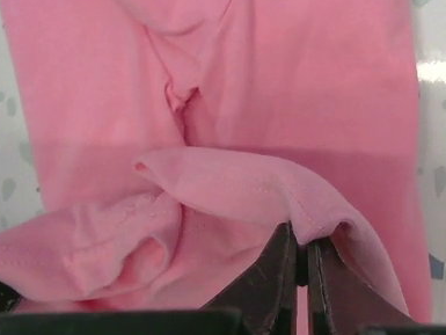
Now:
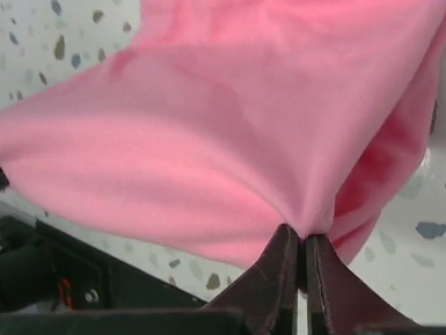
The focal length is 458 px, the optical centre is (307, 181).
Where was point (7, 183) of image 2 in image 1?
moved
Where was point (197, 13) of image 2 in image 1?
out of view
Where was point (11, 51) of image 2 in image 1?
out of view
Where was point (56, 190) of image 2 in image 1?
out of view
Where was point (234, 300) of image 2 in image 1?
on the gripper
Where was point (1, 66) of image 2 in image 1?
out of view
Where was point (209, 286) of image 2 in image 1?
out of view
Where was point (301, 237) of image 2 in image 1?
on the gripper
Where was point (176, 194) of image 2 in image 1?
out of view
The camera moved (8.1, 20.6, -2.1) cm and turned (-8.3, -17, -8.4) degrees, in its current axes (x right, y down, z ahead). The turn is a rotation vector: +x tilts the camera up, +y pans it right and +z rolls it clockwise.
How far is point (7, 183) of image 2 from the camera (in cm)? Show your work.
Match in image 1: it moved, so can't triangulate
Estimated depth ≈ 23.6 cm
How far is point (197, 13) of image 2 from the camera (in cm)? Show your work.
Match in image 1: out of view, so can't triangulate
Estimated depth ≈ 29.4 cm
